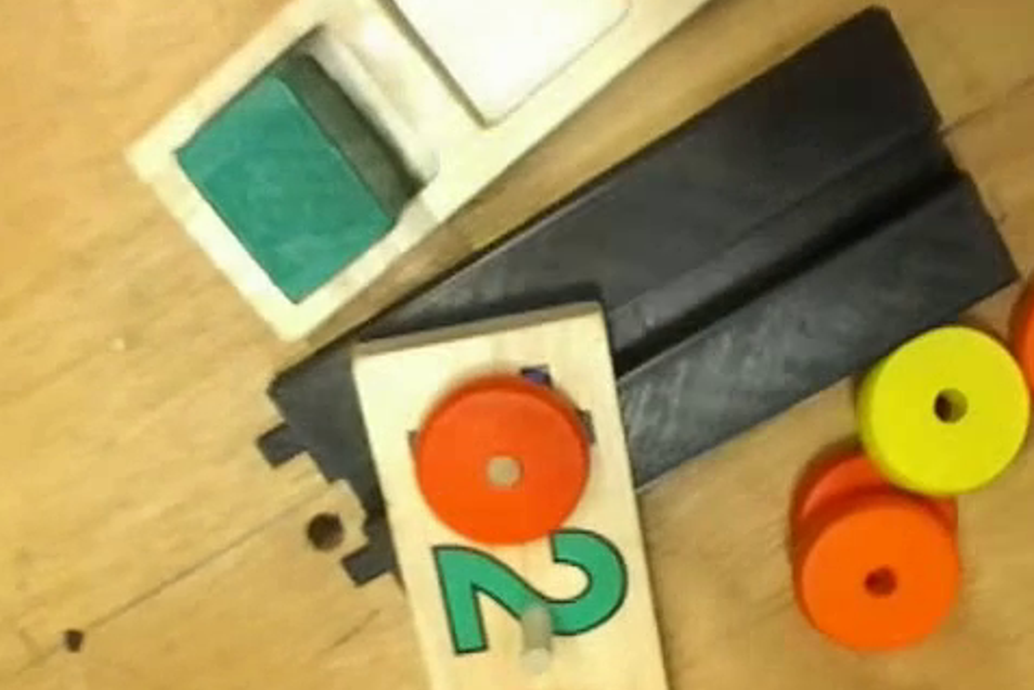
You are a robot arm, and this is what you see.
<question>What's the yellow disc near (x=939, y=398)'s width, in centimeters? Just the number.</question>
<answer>3.6</answer>
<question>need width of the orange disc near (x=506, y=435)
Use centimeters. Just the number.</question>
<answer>3.6</answer>
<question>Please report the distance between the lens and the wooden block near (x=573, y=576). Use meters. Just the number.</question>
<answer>0.351</answer>
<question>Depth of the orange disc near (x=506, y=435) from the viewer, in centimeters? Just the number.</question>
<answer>32.6</answer>
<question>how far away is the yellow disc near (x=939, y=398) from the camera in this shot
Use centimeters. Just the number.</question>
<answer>35.4</answer>
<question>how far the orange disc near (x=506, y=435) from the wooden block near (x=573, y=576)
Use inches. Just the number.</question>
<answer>1.6</answer>
